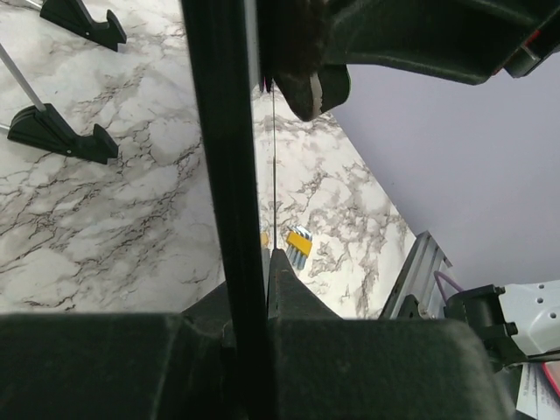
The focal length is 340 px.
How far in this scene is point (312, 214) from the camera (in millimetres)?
475

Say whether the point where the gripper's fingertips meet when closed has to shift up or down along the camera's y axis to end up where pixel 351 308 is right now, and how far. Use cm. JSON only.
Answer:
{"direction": "down", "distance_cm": 10.2}

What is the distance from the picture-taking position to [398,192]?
0.692m

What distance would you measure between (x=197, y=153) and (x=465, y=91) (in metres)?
0.464

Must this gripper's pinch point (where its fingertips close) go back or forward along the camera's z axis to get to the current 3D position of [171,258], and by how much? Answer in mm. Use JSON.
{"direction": "forward", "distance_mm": 153}

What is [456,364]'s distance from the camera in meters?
0.032

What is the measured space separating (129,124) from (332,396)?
0.358 metres

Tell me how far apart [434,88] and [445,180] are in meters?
0.167

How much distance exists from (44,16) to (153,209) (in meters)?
0.212

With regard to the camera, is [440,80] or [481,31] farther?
[440,80]

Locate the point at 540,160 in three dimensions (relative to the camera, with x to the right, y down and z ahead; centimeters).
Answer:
(41.4, -8.6, 54.4)

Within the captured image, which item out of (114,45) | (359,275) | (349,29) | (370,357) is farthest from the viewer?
(359,275)

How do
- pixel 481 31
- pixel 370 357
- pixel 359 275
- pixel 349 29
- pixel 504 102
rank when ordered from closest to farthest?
1. pixel 370 357
2. pixel 349 29
3. pixel 481 31
4. pixel 359 275
5. pixel 504 102

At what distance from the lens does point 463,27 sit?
11.5 cm

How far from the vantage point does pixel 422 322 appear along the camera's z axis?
1.35 inches

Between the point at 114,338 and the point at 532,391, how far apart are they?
2.686ft

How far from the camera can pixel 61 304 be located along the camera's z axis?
0.231m

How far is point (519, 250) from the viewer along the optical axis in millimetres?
620

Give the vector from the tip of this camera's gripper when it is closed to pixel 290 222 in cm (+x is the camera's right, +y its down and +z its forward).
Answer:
(1.7, -0.8, 28.7)

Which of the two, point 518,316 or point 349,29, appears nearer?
point 349,29

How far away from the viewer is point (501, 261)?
646 millimetres

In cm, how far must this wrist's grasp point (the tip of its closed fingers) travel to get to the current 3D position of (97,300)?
16.7

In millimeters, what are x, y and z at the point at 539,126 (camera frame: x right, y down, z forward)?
(400, -137, 527)

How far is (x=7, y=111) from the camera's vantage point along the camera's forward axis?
263 millimetres

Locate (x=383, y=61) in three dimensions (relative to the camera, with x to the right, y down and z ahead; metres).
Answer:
(0.032, -0.049, 0.109)

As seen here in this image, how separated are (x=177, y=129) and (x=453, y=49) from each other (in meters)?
0.312

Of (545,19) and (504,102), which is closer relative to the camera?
(545,19)
